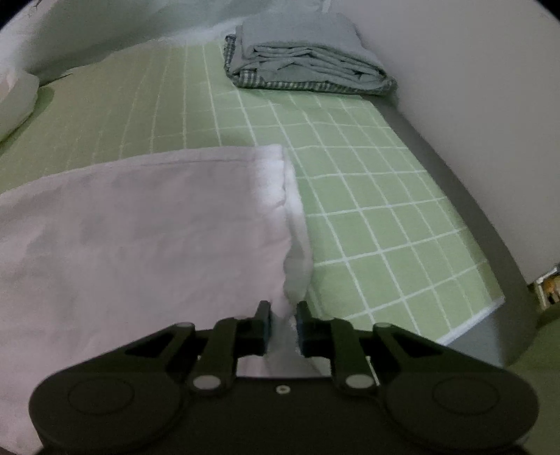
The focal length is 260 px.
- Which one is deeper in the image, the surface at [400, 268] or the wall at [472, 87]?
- The wall at [472, 87]
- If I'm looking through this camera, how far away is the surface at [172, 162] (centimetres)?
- 21 cm
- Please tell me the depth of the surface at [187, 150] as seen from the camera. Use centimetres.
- 22 cm
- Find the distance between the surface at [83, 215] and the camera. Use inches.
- 7 in
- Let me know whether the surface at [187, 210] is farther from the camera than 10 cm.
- Yes
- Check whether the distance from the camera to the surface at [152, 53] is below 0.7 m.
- Yes
